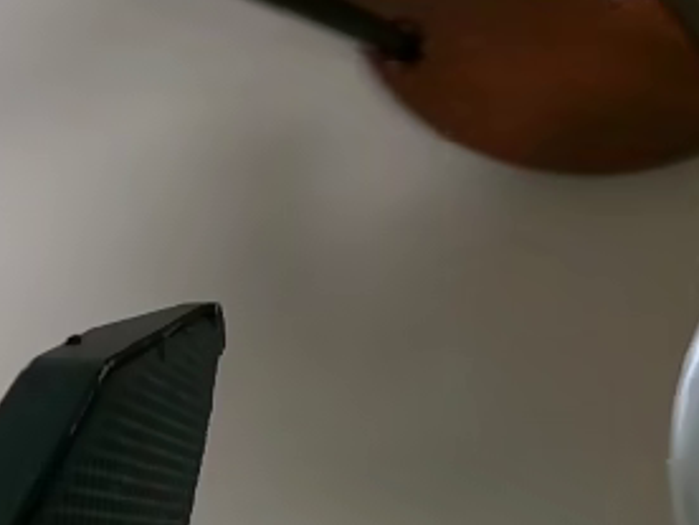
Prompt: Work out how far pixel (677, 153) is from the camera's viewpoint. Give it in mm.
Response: 177 mm

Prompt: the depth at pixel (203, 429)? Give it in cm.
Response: 10.3 cm

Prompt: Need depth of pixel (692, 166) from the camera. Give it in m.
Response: 0.183 m

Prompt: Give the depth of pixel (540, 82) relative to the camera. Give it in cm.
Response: 18.7 cm

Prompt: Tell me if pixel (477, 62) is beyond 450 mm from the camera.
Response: No

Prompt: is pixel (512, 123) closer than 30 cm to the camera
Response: Yes

